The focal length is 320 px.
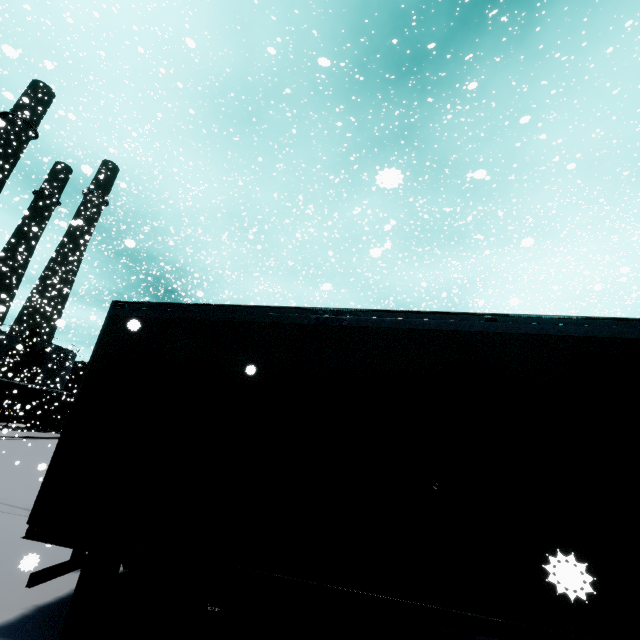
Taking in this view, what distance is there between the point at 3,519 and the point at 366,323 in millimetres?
8591

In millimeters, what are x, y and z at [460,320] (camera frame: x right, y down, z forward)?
(1607, 6, 3660)

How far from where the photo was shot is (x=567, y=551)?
8.91 ft

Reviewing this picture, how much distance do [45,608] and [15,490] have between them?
9419 mm

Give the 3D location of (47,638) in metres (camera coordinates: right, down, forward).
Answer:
(-2.77, 3.23, 3.25)

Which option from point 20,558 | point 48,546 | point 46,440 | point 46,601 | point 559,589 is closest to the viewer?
point 559,589

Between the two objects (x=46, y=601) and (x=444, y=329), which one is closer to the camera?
(x=444, y=329)

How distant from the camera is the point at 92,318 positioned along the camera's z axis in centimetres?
955

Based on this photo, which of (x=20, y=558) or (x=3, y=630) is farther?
(x=20, y=558)

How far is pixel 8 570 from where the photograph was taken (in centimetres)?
454

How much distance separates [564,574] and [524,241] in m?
5.22

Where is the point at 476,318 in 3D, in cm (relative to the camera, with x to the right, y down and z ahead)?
(178, -2, 364)

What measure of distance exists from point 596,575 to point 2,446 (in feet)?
103

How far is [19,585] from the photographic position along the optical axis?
4188 millimetres

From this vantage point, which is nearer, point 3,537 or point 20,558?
point 20,558

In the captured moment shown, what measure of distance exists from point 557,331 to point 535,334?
0.70 feet

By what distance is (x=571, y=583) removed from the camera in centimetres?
127

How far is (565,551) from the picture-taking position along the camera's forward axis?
2.72 m

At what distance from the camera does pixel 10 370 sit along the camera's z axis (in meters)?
46.9

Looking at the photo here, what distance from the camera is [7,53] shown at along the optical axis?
3.00 metres

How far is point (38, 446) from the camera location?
81.6 ft

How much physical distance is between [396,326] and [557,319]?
5.65ft

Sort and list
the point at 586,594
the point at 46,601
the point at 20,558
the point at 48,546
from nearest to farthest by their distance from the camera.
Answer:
the point at 586,594 → the point at 46,601 → the point at 20,558 → the point at 48,546
